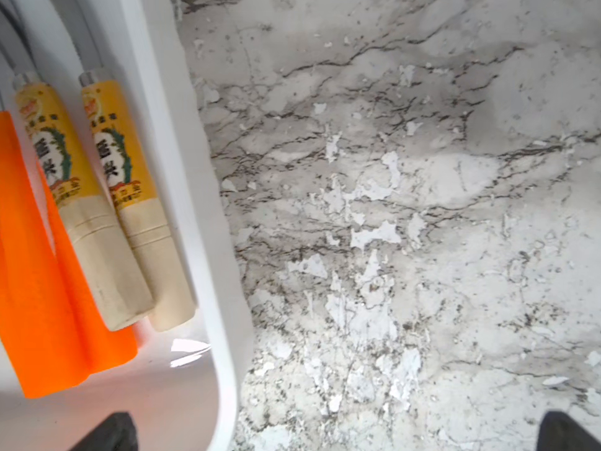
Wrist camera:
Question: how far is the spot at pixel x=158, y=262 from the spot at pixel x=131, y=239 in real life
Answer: 18 mm

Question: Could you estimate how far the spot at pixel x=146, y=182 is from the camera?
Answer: 229 mm

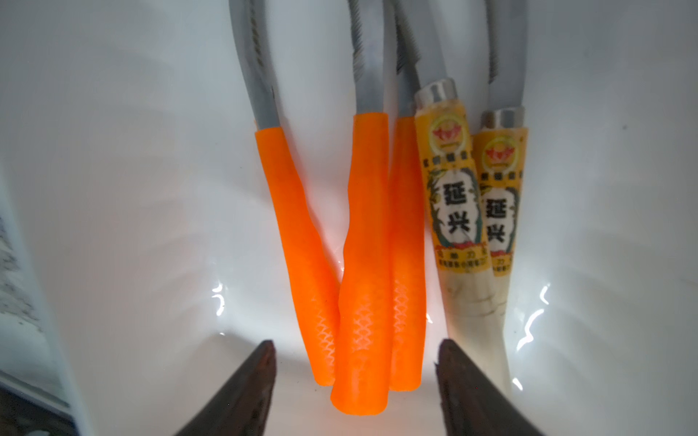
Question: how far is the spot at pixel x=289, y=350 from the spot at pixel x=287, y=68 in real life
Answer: 162 mm

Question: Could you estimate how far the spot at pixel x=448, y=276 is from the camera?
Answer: 111 mm

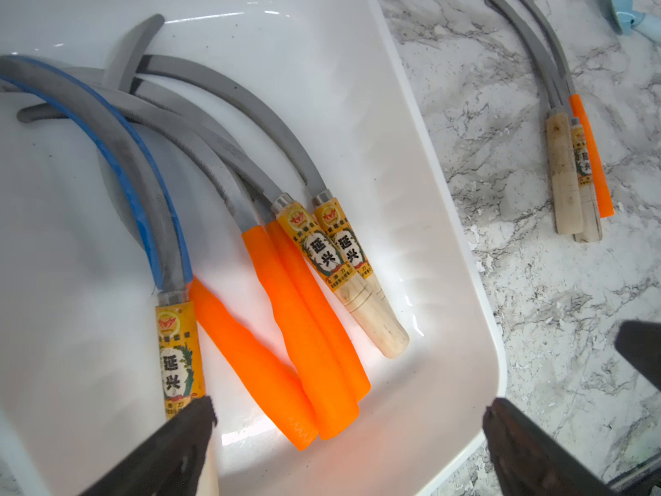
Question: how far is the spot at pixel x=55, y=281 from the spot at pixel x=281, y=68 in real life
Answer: 209 mm

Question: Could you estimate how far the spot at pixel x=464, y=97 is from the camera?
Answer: 288 mm

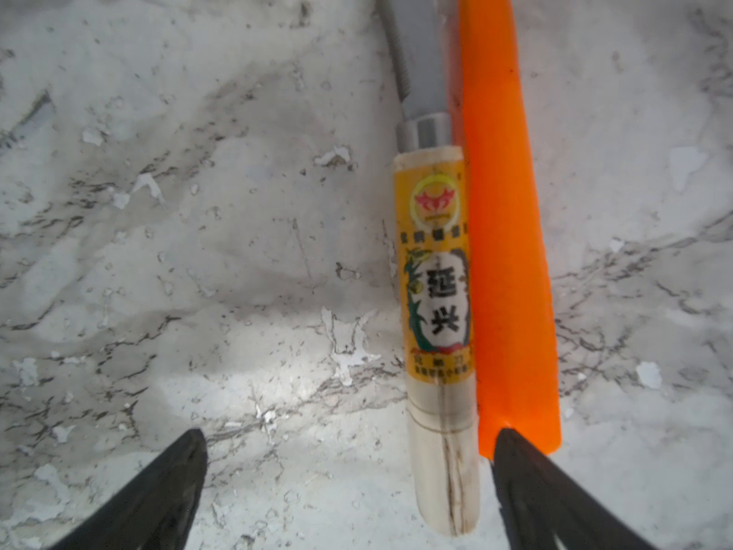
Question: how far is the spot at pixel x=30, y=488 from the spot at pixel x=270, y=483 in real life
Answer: 94 mm

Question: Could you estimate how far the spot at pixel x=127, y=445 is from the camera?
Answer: 114 mm

